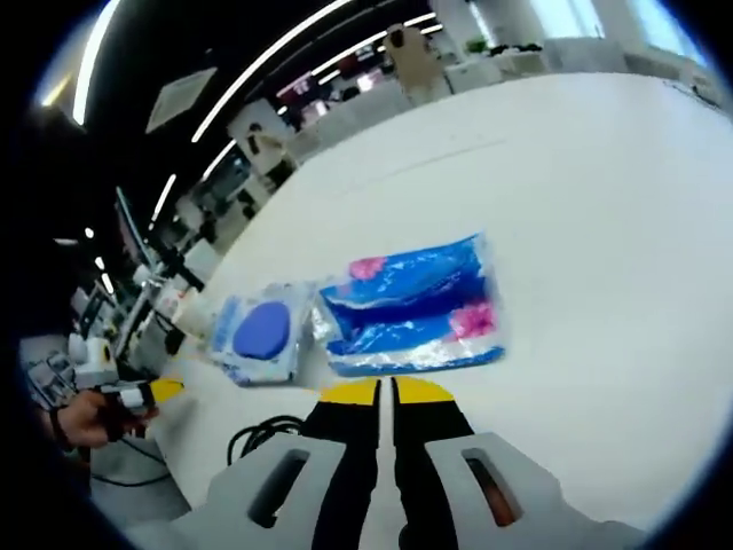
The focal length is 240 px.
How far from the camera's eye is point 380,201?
33.5 cm

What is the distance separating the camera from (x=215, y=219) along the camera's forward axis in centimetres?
386.4

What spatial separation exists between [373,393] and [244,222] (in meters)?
4.583

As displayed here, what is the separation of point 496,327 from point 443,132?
1.412 ft

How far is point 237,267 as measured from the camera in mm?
492

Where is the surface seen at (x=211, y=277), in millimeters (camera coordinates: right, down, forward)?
(-486, 27, 590)

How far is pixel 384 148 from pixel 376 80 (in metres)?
2.940

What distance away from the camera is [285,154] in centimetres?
282.2

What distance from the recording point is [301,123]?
2.776 m

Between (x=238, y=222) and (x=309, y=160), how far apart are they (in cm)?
363.1

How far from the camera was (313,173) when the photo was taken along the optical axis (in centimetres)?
73.7

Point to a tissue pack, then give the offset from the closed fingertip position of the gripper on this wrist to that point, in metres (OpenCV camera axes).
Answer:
(410, 309), offset (0.011, -0.027, 0.035)

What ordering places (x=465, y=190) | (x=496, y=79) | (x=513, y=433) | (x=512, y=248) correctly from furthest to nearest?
(x=496, y=79) → (x=465, y=190) → (x=512, y=248) → (x=513, y=433)

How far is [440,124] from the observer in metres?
0.477

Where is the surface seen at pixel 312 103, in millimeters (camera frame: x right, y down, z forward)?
(-949, -2383, 2833)

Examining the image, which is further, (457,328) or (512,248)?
(512,248)

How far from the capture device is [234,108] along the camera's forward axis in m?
2.927

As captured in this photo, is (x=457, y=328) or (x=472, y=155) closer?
(x=457, y=328)
